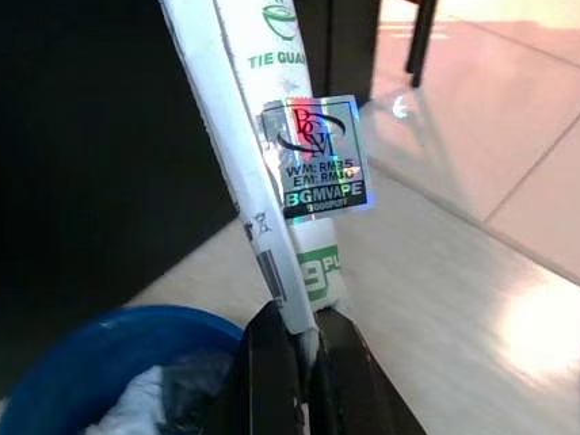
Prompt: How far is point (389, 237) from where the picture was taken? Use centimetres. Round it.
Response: 96cm

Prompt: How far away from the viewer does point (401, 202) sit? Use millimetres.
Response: 1007mm

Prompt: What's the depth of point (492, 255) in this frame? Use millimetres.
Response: 939mm

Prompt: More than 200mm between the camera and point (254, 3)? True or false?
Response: false

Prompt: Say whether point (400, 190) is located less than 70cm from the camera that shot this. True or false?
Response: false

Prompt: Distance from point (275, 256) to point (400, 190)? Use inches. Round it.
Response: 38in

